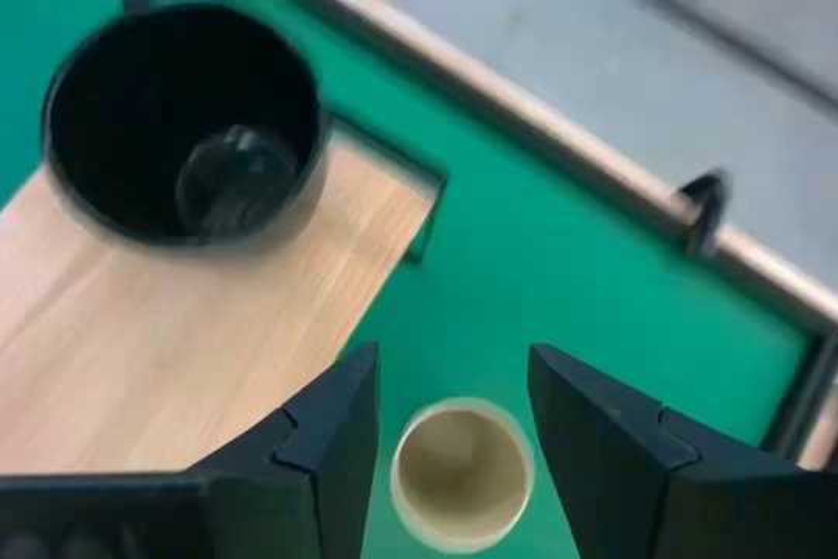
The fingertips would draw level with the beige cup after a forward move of 206mm.
